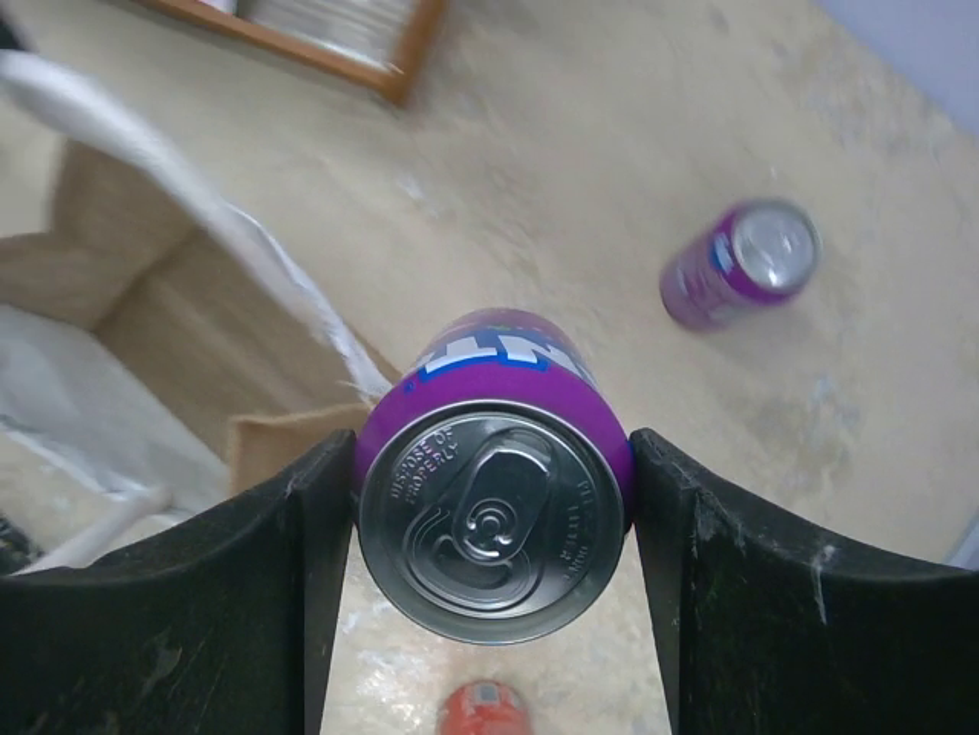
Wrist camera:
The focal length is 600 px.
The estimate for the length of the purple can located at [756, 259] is 11.1 cm.
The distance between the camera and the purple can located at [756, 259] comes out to 34.2 cm.
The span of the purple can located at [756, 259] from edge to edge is 5.9 cm.
